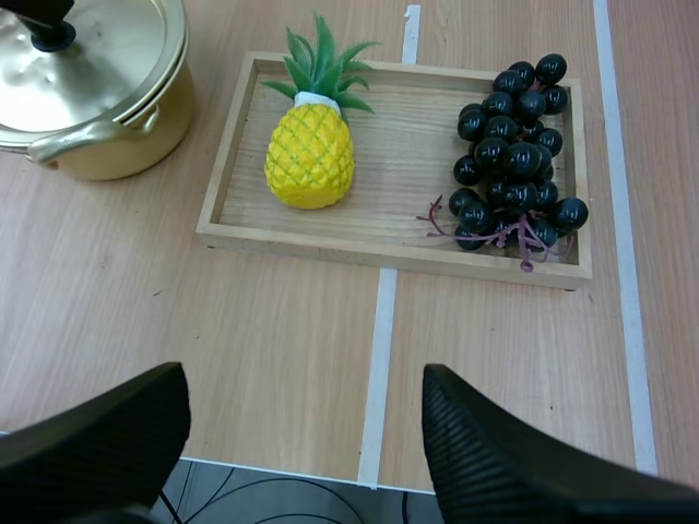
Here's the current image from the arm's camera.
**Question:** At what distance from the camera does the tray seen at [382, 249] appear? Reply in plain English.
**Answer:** The depth is 283 mm.

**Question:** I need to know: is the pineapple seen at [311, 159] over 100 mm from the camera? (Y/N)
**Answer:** Y

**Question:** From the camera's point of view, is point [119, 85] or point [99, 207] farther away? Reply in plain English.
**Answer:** Point [99, 207].

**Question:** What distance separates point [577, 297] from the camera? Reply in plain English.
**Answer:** Roughly 290 mm.

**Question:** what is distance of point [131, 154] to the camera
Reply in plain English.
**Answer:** I'd estimate 301 mm.

